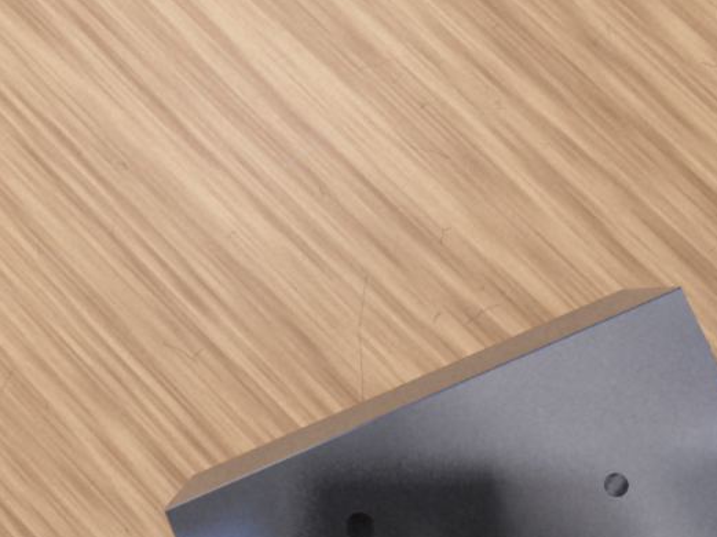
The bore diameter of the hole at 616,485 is 6 millimetres.
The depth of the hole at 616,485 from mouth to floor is 7 millimetres.
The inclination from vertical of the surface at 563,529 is 90°.
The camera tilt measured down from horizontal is 86°.
